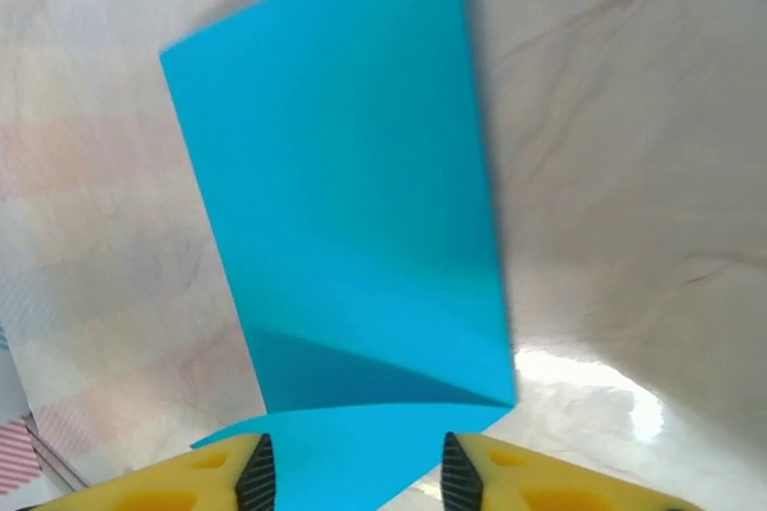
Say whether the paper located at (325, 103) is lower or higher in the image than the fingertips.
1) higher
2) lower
1)
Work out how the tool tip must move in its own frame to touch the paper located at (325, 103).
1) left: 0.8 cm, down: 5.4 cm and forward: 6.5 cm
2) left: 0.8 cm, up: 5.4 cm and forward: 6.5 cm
2)
